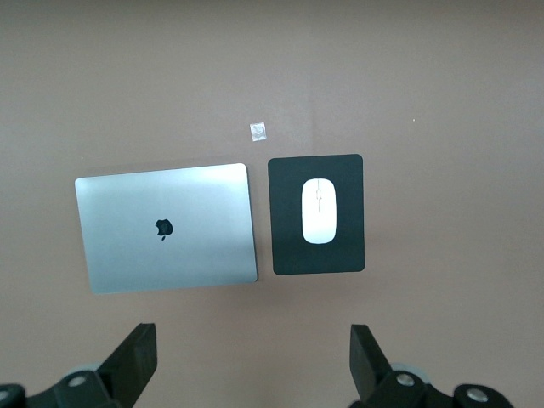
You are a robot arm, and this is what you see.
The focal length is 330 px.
the small pale scrap at <259, 130> distance from lens: 562 mm
the small pale scrap at <259, 130> ↔ the spot at <467, 217> distance: 392 mm
the spot at <38, 318> camera depth: 613 mm
depth of the spot at <267, 382>: 616 mm
the spot at <149, 167> camera distance: 575 mm
the spot at <77, 35> depth from viewpoint: 551 mm
the spot at <171, 329> depth value: 608 mm
range to the spot at <467, 217>: 572 mm
